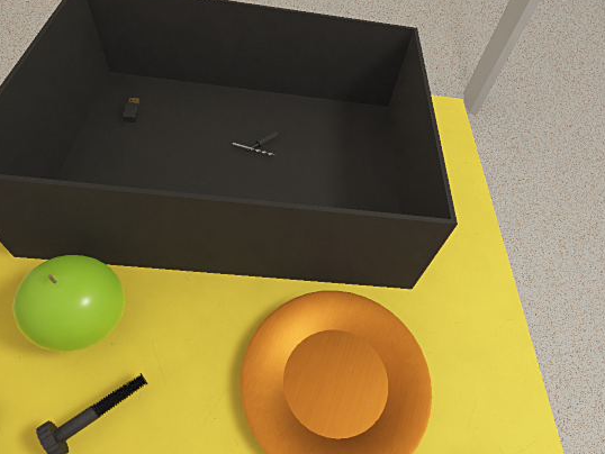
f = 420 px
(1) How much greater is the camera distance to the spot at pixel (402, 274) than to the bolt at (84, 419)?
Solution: Roughly 9.1 centimeters.
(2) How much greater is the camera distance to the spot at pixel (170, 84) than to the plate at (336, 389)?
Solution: Roughly 21.6 centimeters.
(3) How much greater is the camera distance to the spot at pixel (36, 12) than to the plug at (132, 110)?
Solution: Roughly 150.3 centimeters.
